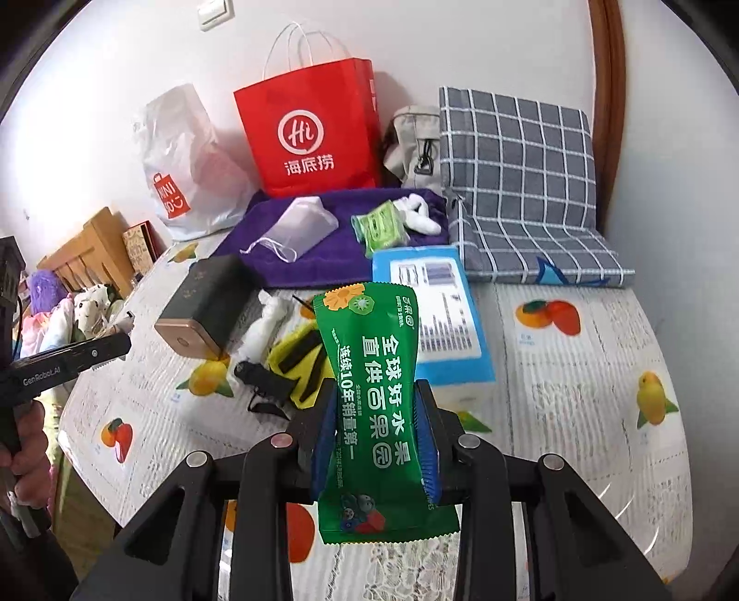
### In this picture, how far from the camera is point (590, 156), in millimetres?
roughly 310mm

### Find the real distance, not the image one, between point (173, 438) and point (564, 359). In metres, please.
roughly 0.414m

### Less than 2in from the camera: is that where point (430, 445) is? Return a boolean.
false

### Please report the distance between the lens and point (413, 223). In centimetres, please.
roughly 34.8cm

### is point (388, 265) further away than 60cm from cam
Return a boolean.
false

